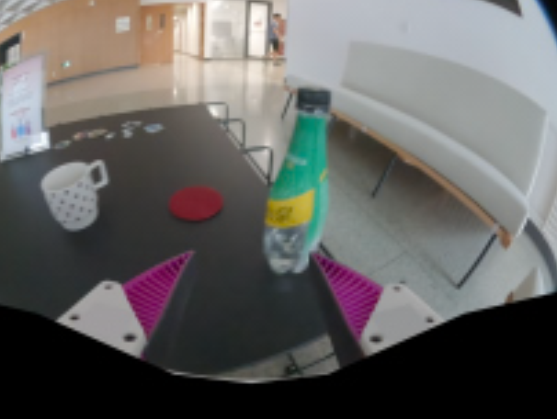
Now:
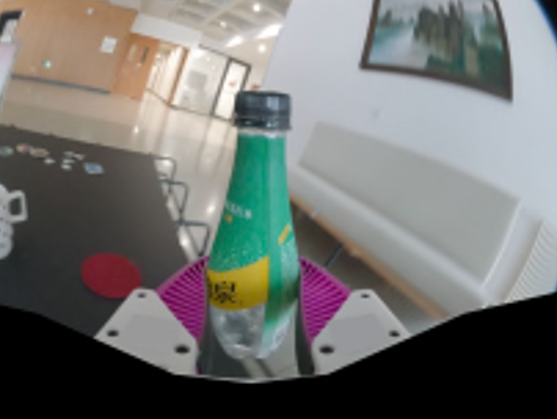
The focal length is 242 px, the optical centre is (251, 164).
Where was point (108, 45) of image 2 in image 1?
[123, 24]
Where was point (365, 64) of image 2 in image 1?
out of view
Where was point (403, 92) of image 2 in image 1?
[424, 4]
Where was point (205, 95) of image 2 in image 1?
[234, 40]
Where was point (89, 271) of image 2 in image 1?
[177, 204]
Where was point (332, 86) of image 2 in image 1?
[356, 6]
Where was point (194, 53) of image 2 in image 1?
[211, 5]
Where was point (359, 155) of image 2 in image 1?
[397, 68]
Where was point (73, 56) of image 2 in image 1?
[90, 47]
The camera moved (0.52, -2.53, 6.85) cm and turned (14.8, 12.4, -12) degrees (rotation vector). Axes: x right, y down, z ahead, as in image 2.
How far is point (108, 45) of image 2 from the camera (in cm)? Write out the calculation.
Same point in image 1: (123, 24)
Lens distortion: too large to triangulate
Depth ≈ 529.5 cm
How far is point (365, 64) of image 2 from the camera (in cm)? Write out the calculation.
Same point in image 1: out of view, so can't triangulate
Depth ≈ 209.0 cm
